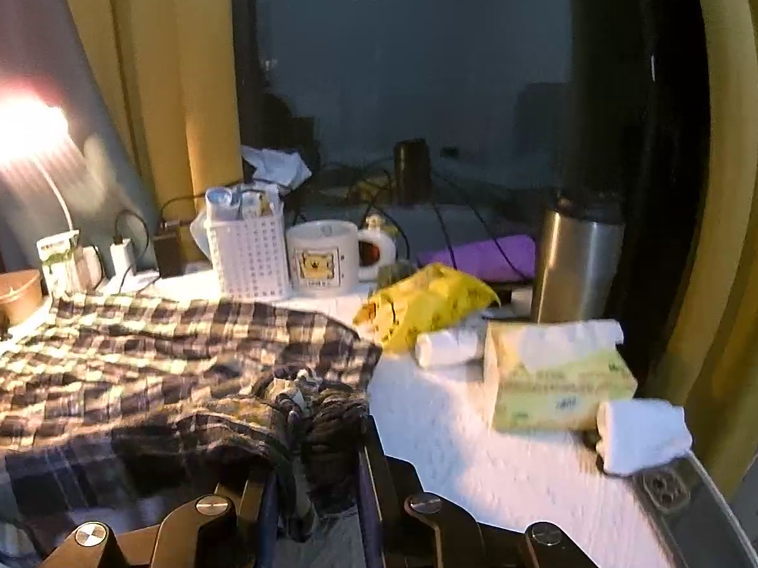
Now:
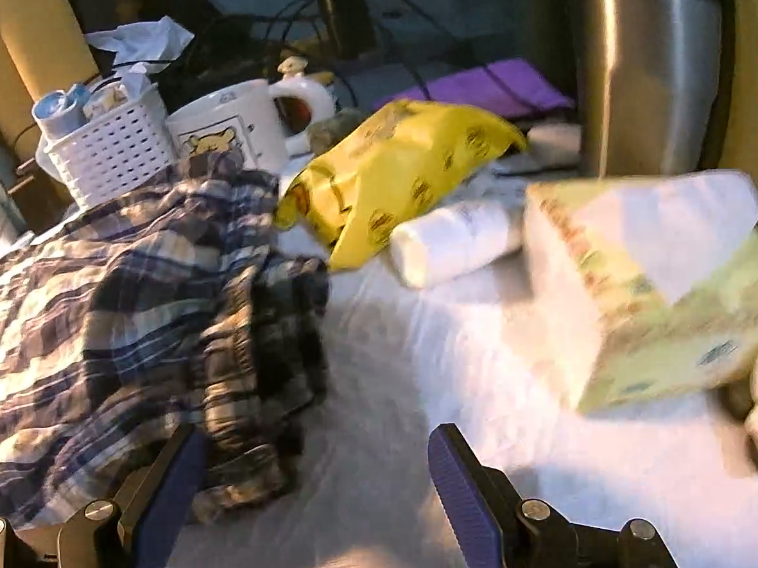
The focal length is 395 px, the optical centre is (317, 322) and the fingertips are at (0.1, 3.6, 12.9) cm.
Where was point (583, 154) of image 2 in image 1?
[531, 310]
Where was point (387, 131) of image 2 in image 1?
[426, 284]
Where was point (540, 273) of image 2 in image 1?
[486, 367]
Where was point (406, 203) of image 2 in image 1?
[428, 324]
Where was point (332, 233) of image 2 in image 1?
[386, 332]
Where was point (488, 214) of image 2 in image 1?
[468, 336]
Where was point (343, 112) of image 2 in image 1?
[400, 261]
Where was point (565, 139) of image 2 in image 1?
[531, 300]
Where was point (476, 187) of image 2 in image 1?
[468, 322]
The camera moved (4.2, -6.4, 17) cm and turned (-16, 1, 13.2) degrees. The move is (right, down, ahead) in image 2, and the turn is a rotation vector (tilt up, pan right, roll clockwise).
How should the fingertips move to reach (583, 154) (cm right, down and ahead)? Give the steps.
In image 1: (531, 310)
Lens distortion: too large to triangulate
Depth by eye ≈ 17.5 cm
Right of the camera ≈ 15.5 cm
Down from the camera ≈ -9.8 cm
From the fingertips = (right, down, depth) - fingertips = (15.5, -9.8, 17.5) - (0.1, 3.6, 12.9) = (15.4, -13.4, 4.6) cm
Would the fingertips close on that exact spot? no
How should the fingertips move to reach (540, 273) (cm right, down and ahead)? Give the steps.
In image 1: (486, 367)
Lens distortion: large, but it has little effect on this depth
Without the rotation = (486, 367) rotated by (16, -1, -13.2) degrees = (474, 217)
Disparity in x = 474 - 540 = -66 px
Pixels from centre = 474 - 317 = 157 px
Depth = (focal length · move right - pixels from centre · move ahead) / disparity = (395 · 4.2 - 157 · 17) / (-66) = (1659 - 2669) / (-66) = -1010 / (-66) = 15.3 cm
Right of the camera ≈ 9.9 cm
Down from the camera ≈ -2.2 cm
From the fingertips = (right, down, depth) - fingertips = (9.9, -2.2, 15.3) - (0.1, 3.6, 12.9) = (9.8, -5.8, 2.4) cm
Would the fingertips close on that exact spot? no
